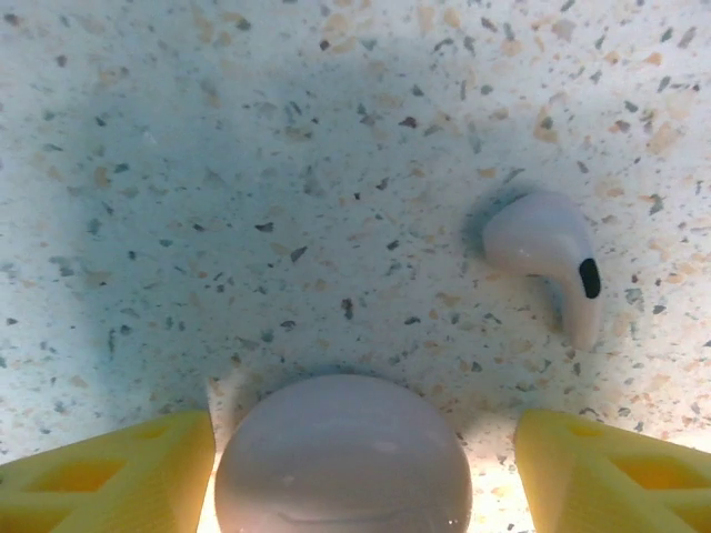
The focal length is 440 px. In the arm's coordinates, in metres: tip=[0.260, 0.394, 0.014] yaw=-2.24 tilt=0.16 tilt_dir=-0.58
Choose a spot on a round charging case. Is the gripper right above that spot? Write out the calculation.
Round charging case: pixel (342, 455)
Going straight down, the gripper lands at: (363, 432)
Error right in the picture ≈ -0.002 m
Error up in the picture ≈ 0.010 m, after correcting for the viewing angle (in raw pixels, the point is below the landing spot)
Picture right, in the arm's axes = (cos(yaw), sin(yaw)) = (cos(-2.24), sin(-2.24)) = (-0.620, -0.784)
Picture up, in the arm's axes = (-sin(yaw), cos(yaw)) = (0.784, -0.620)
Move = error right × picture right + error up × picture up = -0.002 × (-0.620, -0.784) + 0.010 × (0.784, -0.620) = (0.009, -0.005) m
New position = tip + move = (0.260, 0.394) + (0.009, -0.005) = (0.269, 0.389) m
Length of the move = √(0.009² + (-0.005)²) = 0.010 m
Lined up (within 0.02 m)? 0.010 < 0.02, so yes
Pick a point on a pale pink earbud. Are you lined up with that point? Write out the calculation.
Pale pink earbud: pixel (544, 272)
Going straight down, the gripper lands at: (363, 432)
Error right in the picture ≈ 0.030 m
Error up in the picture ≈ 0.039 m
Picture right, in the arm's axes = (cos(yaw), sin(yaw)) = (cos(-2.24), sin(-2.24)) = (-0.620, -0.784)
Picture up, in the arm's axes = (-sin(yaw), cos(yaw)) = (0.784, -0.620)
Move = error right × picture right + error up × picture up = 0.030 × (-0.620, -0.784) + 0.039 × (0.784, -0.620) = (0.012, -0.048) m
New position = tip + move = (0.260, 0.394) + (0.012, -0.048) = (0.272, 0.346) m
Length of the move = √(0.012² + (-0.048)²) = 0.049 m
Lined up (within 0.02 m)? 0.049 ≥ 0.02, so no
